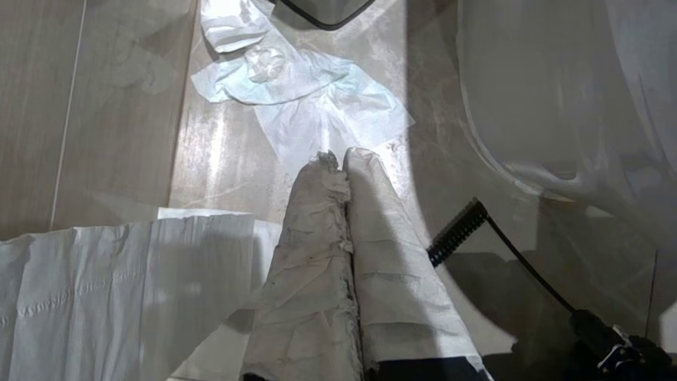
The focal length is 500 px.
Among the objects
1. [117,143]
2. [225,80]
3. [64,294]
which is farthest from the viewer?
[225,80]

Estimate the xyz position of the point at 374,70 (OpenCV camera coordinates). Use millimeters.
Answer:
(44, -152, 639)

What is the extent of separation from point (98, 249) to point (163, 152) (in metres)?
0.403

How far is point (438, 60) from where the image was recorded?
0.646 m

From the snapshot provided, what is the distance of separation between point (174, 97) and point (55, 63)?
268 millimetres

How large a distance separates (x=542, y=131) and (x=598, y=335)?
20.9cm

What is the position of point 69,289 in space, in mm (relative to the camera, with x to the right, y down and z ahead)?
(-95, 35, 167)

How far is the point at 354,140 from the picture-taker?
62.6 centimetres

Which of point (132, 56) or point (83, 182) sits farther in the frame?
point (132, 56)

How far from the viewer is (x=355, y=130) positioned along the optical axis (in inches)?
24.67

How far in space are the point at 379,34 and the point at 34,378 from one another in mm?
576

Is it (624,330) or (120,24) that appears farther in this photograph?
(624,330)

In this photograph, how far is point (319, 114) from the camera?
620 mm

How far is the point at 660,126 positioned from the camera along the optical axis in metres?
0.255

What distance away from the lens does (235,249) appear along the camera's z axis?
0.502 meters

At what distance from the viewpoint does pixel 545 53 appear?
48.4cm

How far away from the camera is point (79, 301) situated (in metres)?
0.174

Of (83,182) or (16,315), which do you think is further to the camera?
(83,182)

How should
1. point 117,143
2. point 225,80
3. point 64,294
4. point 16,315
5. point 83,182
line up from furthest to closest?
point 225,80
point 117,143
point 83,182
point 64,294
point 16,315

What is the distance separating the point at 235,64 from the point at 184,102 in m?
0.080

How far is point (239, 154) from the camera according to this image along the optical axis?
619 mm

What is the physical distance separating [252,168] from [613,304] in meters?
0.483

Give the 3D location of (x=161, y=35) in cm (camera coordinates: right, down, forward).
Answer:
(-18.3, -16.0, 50.2)
